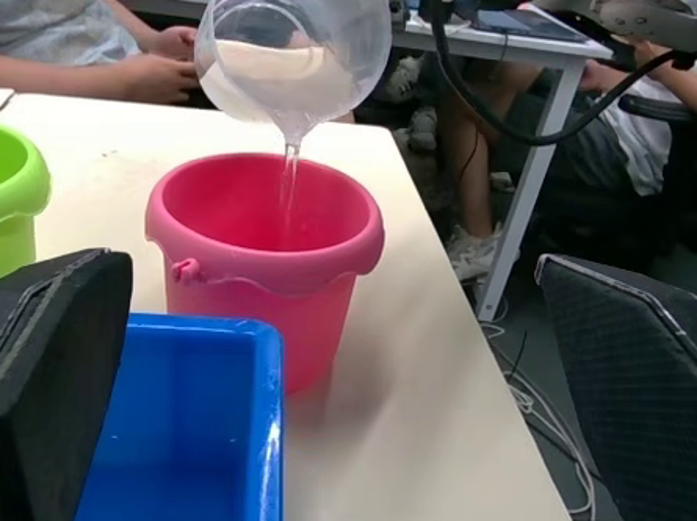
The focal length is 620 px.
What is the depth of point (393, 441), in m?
0.309
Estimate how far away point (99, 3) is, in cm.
103.5
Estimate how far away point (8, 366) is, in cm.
6.3
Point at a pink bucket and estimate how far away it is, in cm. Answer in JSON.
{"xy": [215, 211], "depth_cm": 35.1}
